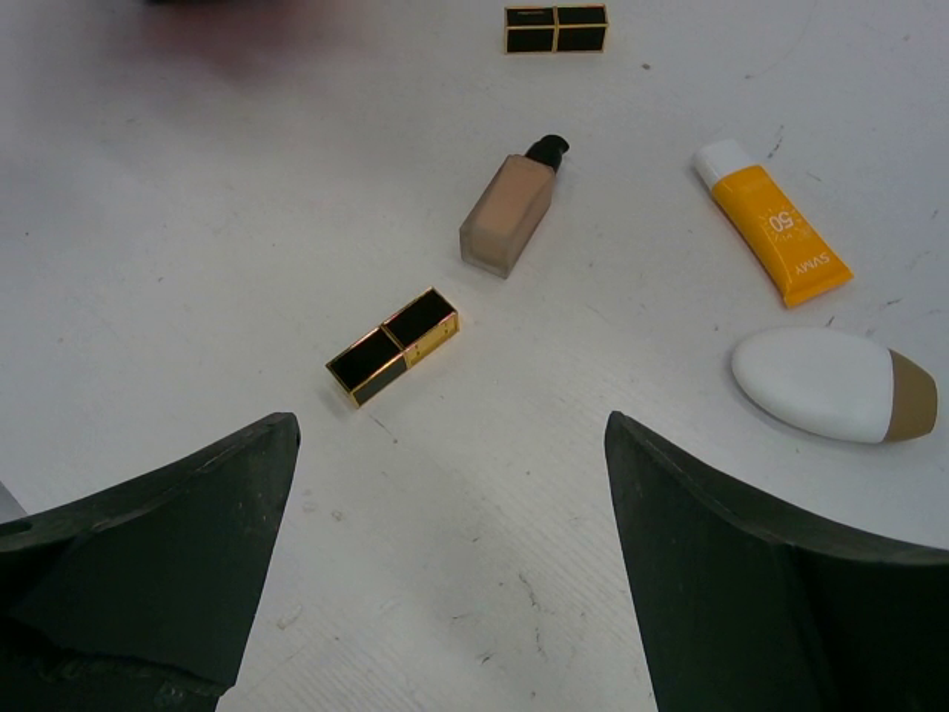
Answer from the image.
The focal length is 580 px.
[INFO] end effector to the tube at <795, 255> axial: 18.1 cm.
[INFO] fingertip-to-tube at <795, 255> lateral offset: Right by 19.2 cm.
[INFO] L/R offset from the gripper to the beige bottle at <498, 229>: Right by 1.9 cm.
[INFO] the beige bottle at <498, 229> z distance from camera: 33.2 cm.
